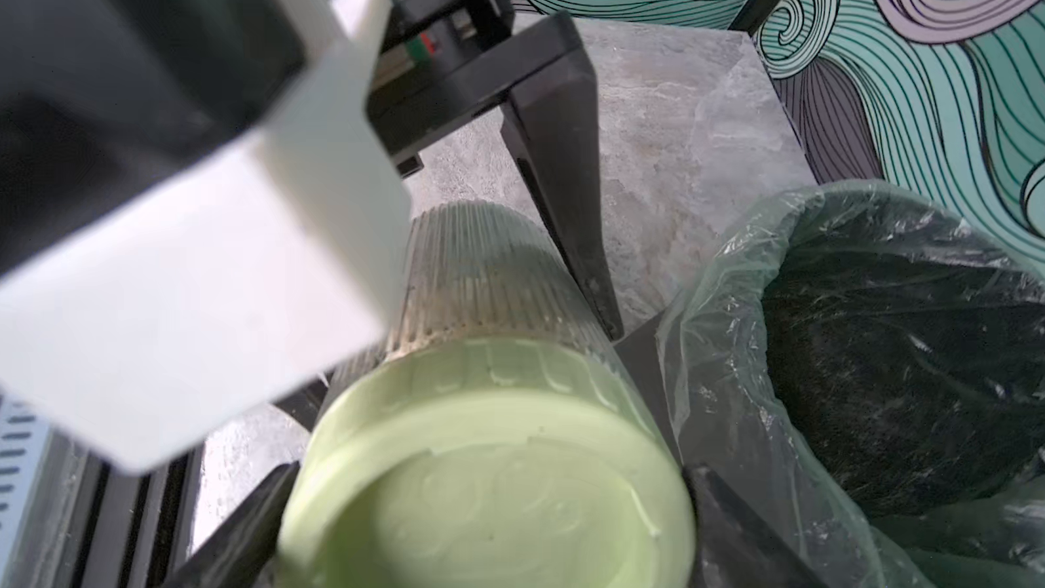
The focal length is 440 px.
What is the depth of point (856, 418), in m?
0.331
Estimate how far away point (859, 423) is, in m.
0.328
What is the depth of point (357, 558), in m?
0.082
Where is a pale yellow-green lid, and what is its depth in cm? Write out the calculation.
Position in the image: (489, 508)
Edges: (295, 486), (683, 486)
Size in the image = 683 - 295 = 388 px
Actual size ~ 6.8 cm
Depth = focal length * actual size / size in the image = 440 * 6.8 / 388 = 7.7 cm
